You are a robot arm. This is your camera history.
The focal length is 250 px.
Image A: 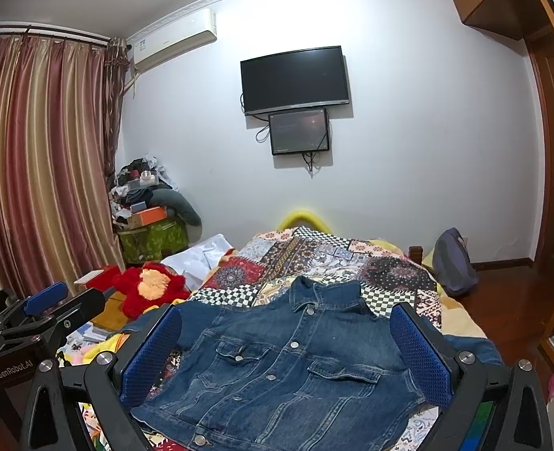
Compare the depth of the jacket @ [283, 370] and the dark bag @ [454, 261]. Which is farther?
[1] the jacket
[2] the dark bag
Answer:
2
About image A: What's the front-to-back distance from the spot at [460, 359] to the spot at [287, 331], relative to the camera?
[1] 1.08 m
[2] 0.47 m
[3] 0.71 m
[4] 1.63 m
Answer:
2
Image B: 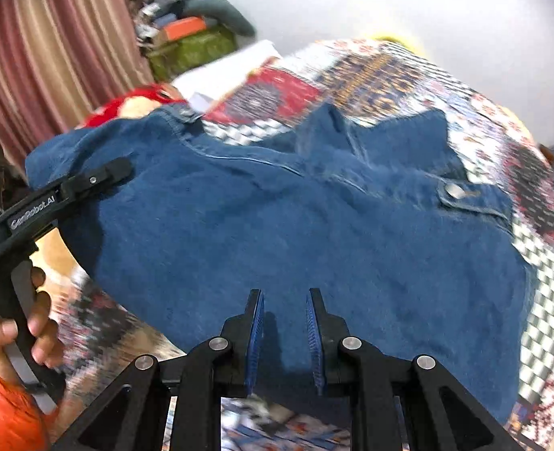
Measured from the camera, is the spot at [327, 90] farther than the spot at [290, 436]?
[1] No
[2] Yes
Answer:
2
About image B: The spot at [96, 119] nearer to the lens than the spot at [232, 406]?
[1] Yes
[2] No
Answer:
2
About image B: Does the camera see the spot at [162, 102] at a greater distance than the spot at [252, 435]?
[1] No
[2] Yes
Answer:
2
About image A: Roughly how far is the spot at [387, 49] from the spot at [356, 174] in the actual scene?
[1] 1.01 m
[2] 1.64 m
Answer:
1
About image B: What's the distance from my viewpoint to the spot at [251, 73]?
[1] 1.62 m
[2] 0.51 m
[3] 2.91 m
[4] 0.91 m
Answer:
2
